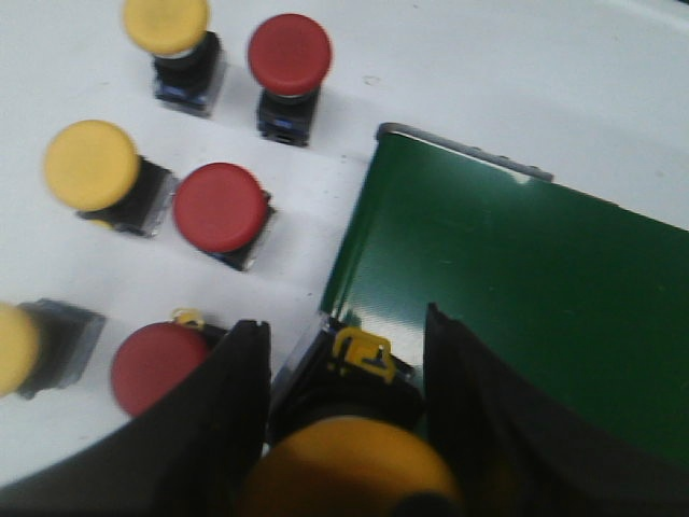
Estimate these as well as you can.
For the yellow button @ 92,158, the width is 0.04 m.
